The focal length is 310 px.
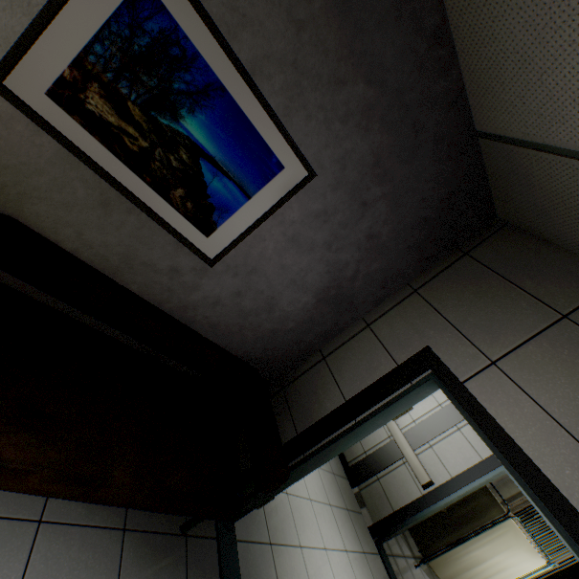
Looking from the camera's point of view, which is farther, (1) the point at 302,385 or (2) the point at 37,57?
(1) the point at 302,385

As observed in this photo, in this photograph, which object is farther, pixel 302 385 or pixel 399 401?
pixel 302 385

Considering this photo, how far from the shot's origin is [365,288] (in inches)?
101

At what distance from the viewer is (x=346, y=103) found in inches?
67.7

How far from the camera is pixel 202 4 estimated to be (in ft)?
4.33

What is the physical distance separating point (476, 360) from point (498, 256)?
0.85 metres

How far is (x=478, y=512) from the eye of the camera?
5039 millimetres

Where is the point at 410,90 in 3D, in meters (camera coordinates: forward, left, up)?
(1.78, -0.69, 1.14)

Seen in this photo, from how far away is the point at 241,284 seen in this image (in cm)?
220

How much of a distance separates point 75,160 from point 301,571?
379cm

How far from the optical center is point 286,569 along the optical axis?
276cm

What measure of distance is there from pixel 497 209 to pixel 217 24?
91.1 inches

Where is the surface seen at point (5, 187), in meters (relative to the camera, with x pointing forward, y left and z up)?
(1.48, 1.40, 0.50)

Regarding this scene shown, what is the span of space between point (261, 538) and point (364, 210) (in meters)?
2.97

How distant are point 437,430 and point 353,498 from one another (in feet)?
5.53

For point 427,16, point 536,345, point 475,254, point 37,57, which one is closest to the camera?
point 37,57

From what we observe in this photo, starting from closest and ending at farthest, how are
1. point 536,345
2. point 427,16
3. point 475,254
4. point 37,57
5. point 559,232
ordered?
1. point 37,57
2. point 427,16
3. point 536,345
4. point 559,232
5. point 475,254

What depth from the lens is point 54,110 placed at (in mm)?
1364

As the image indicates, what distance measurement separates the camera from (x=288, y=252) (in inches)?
84.9

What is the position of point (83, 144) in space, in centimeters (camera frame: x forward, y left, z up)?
(147, 100, 70)

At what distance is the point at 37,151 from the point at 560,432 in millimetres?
2962

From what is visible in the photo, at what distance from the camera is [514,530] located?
4845 millimetres
